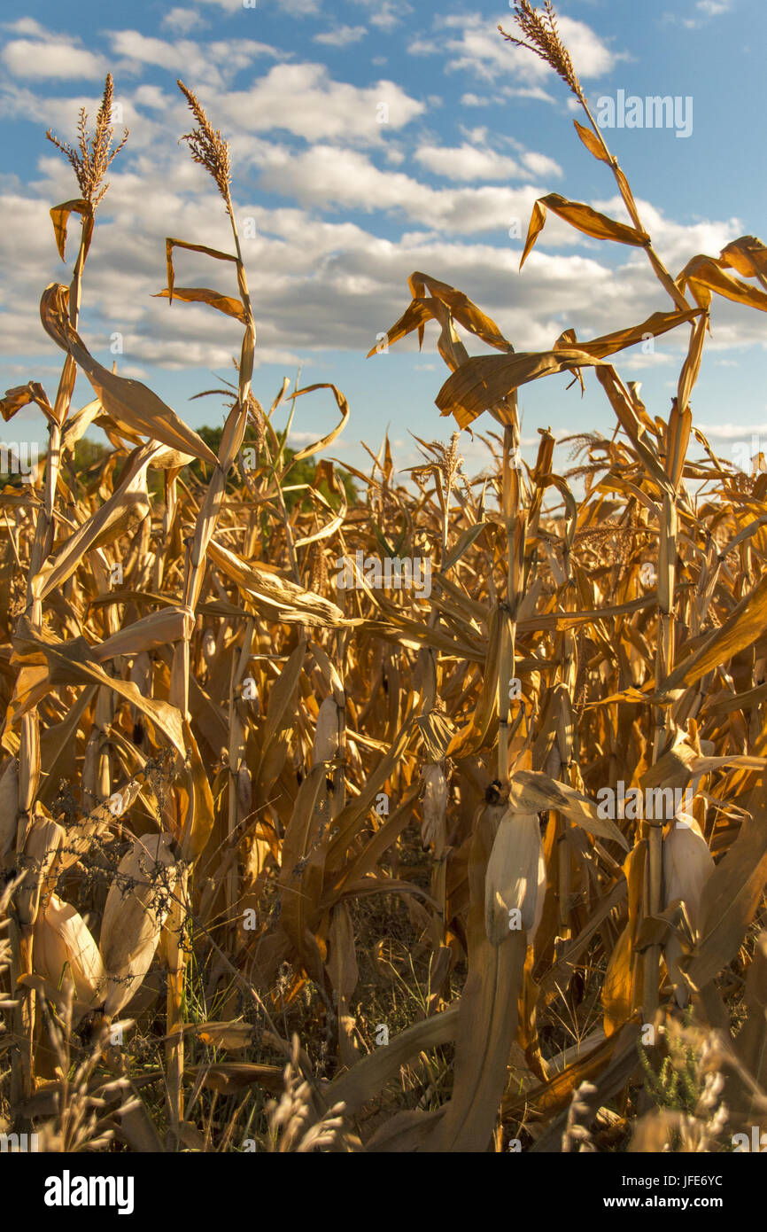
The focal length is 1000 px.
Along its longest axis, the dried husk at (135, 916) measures 24.0 centimeters.
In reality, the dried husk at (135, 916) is 7.7 centimeters wide.
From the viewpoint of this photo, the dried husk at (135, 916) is 128.7 centimeters away.
